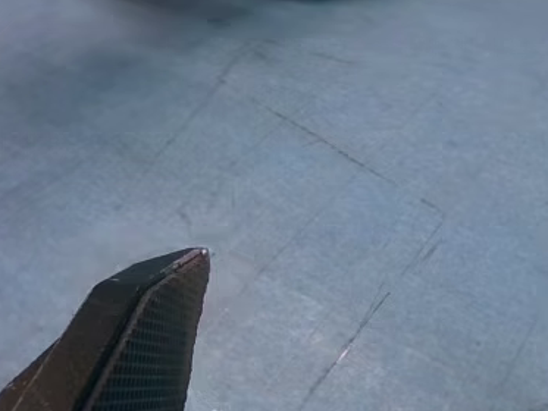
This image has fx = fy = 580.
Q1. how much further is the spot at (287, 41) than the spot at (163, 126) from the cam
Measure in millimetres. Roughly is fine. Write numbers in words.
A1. thirty-seven millimetres

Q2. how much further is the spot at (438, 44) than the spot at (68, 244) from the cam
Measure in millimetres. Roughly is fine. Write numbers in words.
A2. sixty-six millimetres

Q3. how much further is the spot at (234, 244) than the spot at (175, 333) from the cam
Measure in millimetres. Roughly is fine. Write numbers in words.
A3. one hundred one millimetres

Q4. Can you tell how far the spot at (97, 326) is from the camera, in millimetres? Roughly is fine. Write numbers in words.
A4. seventy-six millimetres

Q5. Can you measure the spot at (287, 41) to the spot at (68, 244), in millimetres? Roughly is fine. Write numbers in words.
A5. one hundred forty-one millimetres

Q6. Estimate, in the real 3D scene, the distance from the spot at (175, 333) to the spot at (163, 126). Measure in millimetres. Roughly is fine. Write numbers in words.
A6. one hundred sixty-two millimetres

